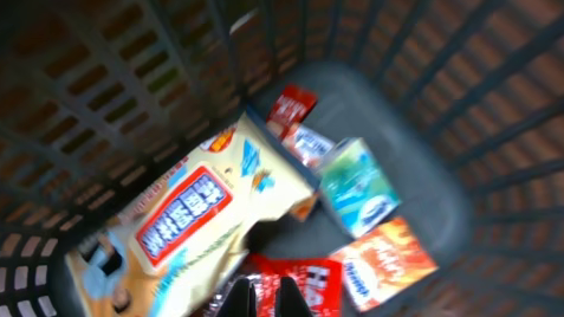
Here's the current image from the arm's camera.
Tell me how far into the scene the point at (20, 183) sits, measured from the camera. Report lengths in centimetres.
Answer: It's roughly 25.2 cm from the lens.
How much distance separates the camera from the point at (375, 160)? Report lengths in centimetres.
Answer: Its depth is about 37.2 cm.
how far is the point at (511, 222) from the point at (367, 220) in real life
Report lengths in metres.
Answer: The distance is about 0.106 m.
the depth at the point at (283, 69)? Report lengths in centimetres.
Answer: 36.9 cm, roughly.
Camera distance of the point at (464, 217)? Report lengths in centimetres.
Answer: 35.2 cm from the camera.
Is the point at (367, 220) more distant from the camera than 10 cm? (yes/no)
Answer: yes
